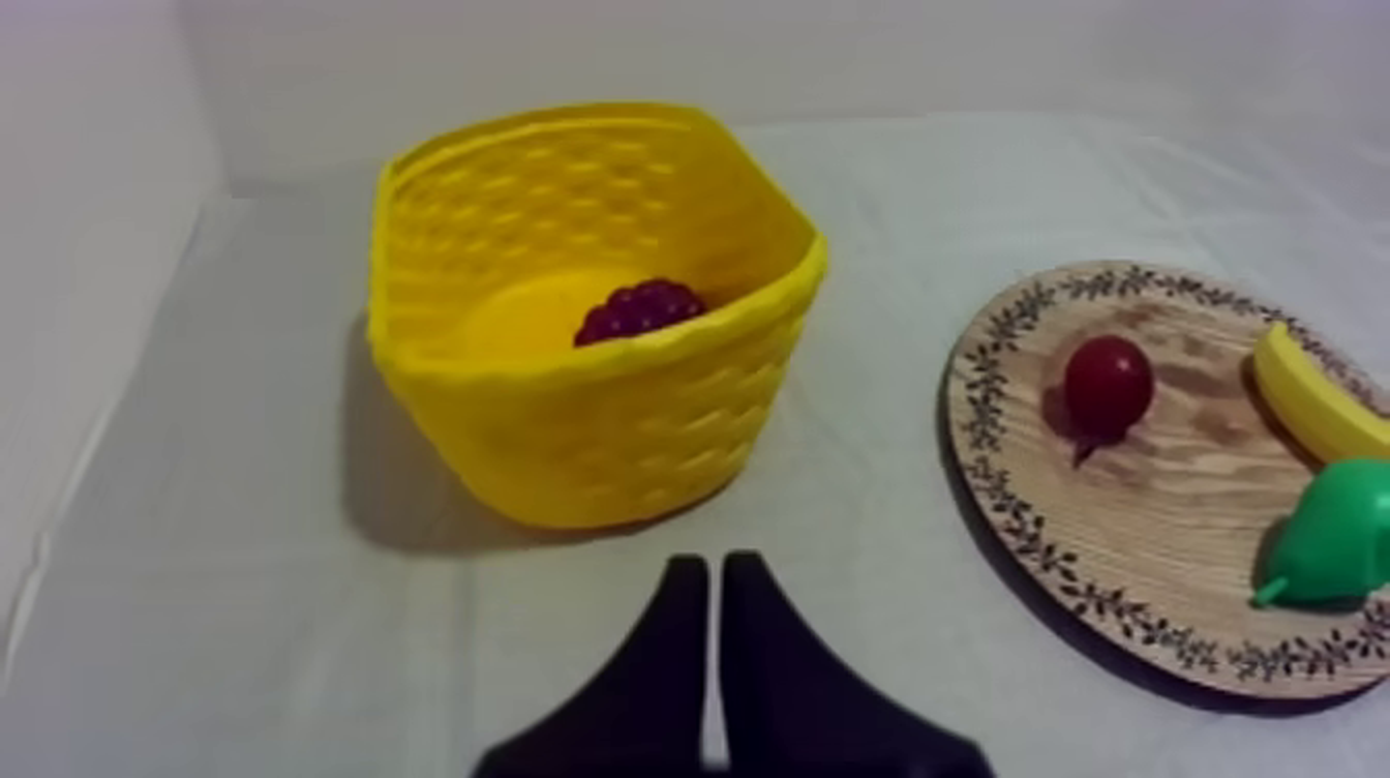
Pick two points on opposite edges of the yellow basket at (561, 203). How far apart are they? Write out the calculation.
Actual size ≈ 17.3 cm
Edges: (369, 315), (803, 315)
Size in the image = 803 - 369 = 434 px
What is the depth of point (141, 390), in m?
0.447
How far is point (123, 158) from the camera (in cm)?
47.0
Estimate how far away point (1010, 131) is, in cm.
66.0
